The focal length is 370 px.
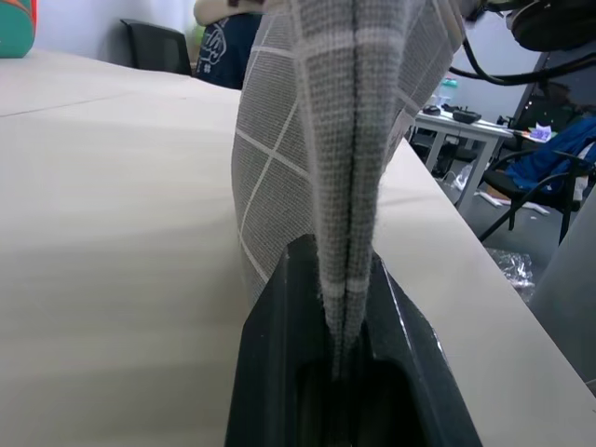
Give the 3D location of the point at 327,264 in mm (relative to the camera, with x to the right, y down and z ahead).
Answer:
(5, 7, 61)

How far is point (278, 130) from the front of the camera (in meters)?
0.12

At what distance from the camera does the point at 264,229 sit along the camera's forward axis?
0.12 metres

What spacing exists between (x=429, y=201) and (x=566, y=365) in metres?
0.20

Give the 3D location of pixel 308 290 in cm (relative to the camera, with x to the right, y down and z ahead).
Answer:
(0.2, 1.2, 6.7)

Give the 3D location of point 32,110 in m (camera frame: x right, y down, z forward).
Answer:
(-0.265, -0.115, 0.361)

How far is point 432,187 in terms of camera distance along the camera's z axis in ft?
1.34

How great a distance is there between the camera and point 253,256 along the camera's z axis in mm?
119

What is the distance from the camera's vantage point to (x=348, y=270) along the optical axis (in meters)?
0.06

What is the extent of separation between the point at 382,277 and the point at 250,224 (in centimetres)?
6.1

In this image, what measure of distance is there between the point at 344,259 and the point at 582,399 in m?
0.18

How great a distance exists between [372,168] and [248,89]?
8.9 centimetres

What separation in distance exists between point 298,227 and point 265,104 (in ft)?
0.15

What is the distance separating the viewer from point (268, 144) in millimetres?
119

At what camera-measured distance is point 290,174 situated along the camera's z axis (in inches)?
4.34

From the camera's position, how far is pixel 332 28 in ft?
0.20

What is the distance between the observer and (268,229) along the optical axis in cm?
11.4
